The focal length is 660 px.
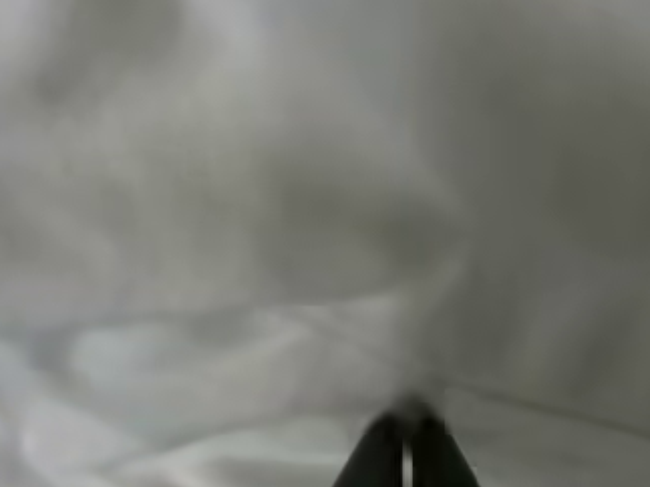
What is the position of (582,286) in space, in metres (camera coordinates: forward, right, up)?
(0.092, 0.038, -0.006)

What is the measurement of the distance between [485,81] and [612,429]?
62 millimetres

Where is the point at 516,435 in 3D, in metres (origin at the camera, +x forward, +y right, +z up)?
(0.106, 0.032, -0.032)

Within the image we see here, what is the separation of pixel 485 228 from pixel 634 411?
41 mm

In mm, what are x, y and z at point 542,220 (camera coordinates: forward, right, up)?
(88, 30, 3)

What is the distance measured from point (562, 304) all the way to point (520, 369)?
13 mm

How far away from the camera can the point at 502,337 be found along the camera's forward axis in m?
0.10

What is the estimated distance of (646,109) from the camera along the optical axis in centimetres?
7.8

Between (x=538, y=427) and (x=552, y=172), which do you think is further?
(x=538, y=427)

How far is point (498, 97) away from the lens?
0.08m

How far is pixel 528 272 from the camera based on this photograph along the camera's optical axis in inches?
3.65

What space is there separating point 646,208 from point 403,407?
1.93 inches

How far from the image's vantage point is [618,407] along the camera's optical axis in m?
0.10

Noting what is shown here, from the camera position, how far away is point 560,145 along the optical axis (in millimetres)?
83

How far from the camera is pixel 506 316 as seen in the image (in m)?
0.10

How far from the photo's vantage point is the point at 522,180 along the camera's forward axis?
86 millimetres

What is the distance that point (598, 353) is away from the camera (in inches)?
3.80

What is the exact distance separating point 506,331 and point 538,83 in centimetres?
3.8
